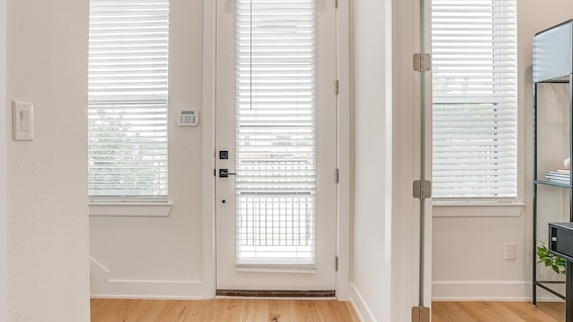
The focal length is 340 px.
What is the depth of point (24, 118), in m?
1.103
